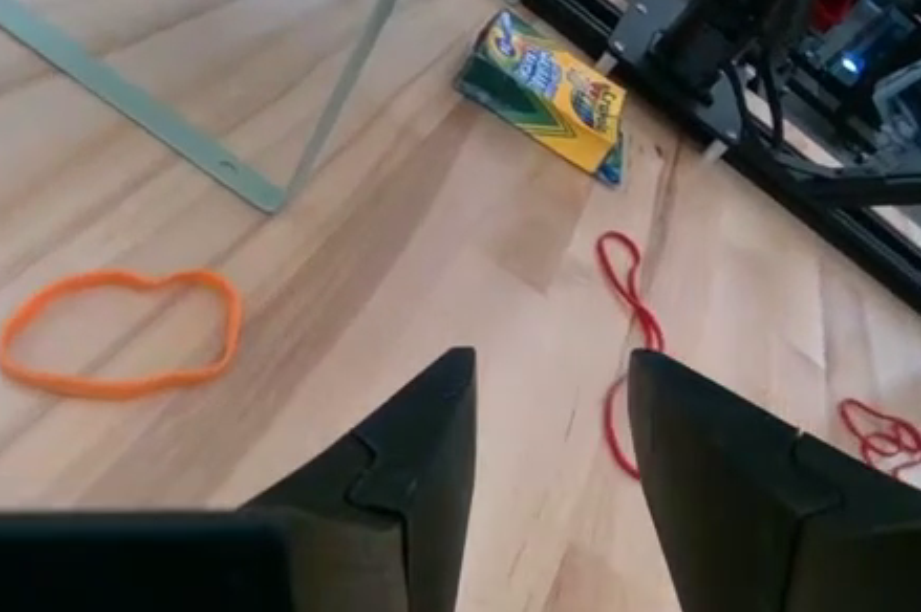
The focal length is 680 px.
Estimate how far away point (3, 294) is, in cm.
19.6
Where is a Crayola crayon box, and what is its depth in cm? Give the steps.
Location: (523, 78)
Edges: (474, 45), (622, 139)
Size in pixels = √((622 - 474)² + (139 - 45)²) = 175 px
Physical size ≈ 10.5 cm
Depth = focal length · physical size / size in pixels = 680 · 10.5 / 175 = 40.8 cm
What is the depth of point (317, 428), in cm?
22.2
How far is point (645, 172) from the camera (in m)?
0.451
